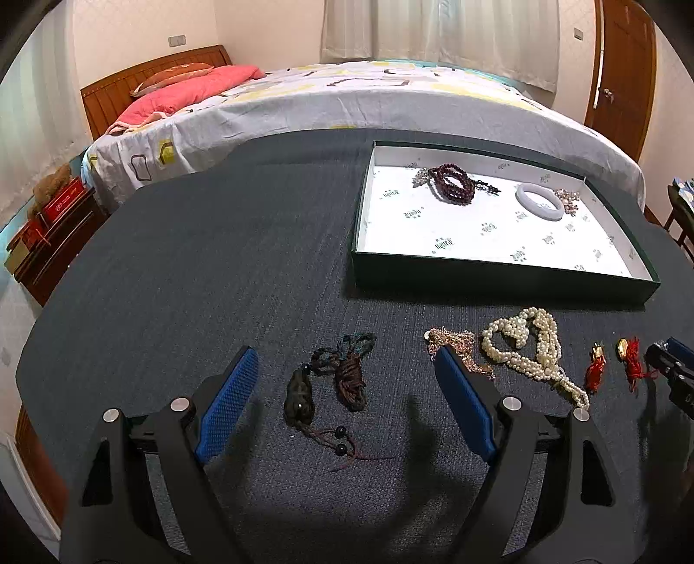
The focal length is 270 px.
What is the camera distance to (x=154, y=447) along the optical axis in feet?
0.181

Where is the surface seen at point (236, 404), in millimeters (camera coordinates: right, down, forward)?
(-42, 48, 88)

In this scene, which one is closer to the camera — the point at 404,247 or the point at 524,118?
the point at 404,247

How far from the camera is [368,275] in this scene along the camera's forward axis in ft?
0.604

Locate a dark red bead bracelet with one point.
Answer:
[451,185]

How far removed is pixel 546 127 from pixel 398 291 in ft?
1.829

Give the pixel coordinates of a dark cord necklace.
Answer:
[351, 380]

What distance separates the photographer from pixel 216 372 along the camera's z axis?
0.157 meters

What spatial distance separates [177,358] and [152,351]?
0.096ft

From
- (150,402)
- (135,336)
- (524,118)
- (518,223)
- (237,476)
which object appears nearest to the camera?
(237,476)

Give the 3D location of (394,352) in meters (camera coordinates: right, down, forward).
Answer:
(0.029, 0.045, 0.161)

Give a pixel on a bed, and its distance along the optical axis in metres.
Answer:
[347, 95], 0.479 metres

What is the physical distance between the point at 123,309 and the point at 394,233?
10.91 inches

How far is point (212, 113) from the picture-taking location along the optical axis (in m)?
0.545

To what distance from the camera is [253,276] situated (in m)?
0.212

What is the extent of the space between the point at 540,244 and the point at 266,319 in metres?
0.262

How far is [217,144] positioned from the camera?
58.1 cm

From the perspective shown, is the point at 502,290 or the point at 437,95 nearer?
the point at 502,290

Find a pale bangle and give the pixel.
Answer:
(540,201)

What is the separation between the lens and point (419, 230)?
23.4 centimetres

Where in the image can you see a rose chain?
(456, 344)

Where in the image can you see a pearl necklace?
(528, 342)

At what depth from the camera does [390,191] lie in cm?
28.1
